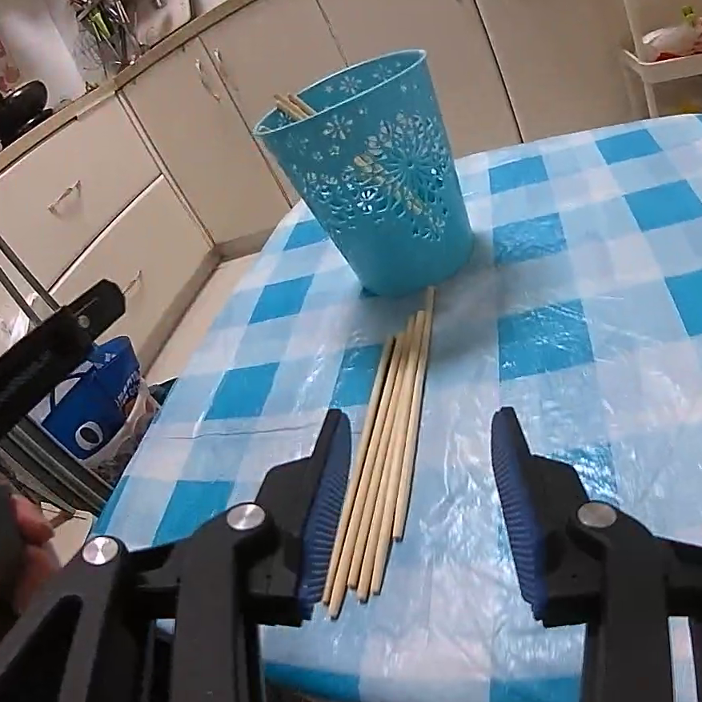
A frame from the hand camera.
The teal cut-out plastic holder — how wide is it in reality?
Around 11.0 cm across.
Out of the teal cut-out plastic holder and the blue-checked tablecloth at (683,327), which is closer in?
The nearer one is the blue-checked tablecloth.
